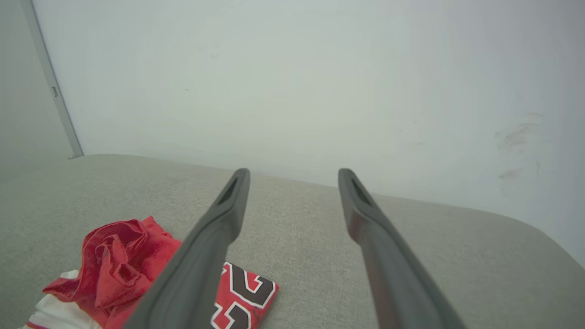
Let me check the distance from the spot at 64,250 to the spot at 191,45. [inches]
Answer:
21.5 inches
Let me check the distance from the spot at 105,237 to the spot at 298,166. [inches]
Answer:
18.5 inches
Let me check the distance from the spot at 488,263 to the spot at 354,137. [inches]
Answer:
14.2 inches
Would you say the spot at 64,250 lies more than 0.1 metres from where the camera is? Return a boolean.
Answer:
true
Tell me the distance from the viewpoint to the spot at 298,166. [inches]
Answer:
25.2 inches
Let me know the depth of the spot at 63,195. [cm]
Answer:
39.9 centimetres
